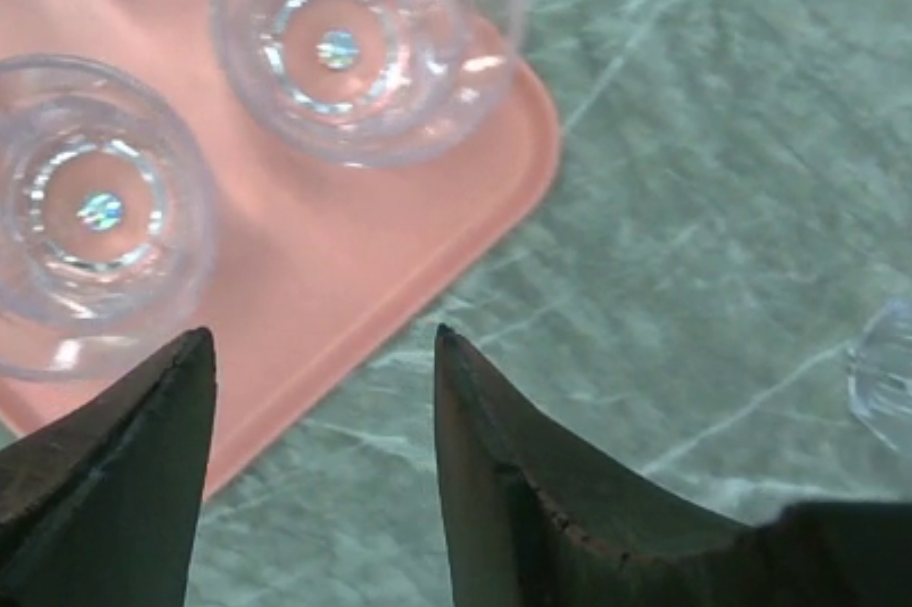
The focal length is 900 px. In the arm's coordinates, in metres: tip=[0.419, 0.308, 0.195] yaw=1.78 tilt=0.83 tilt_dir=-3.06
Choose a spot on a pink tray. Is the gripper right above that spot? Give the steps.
Pink tray: pixel (330, 255)
Where the gripper would land: (275, 264)
Gap right in the picture ≈ 0.020 m
Gap up in the picture ≈ 0.003 m
Picture right, in the arm's axes = (cos(yaw), sin(yaw)) = (cos(1.78), sin(1.78)) = (-0.208, 0.978)
Picture up, in the arm's axes = (-sin(yaw), cos(yaw)) = (-0.978, -0.208)
Move = gap right × picture right + gap up × picture up = 0.020 × (-0.208, 0.978) + 0.003 × (-0.978, -0.208) = (-0.007, 0.019) m
New position = tip + move = (0.419, 0.308) + (-0.007, 0.019) = (0.412, 0.327) m
Distance to move = √((-0.007)² + 0.019²) = 0.02025 m
Lined up (within 0.02 m)? 0.02025 ≥ 0.02, so no
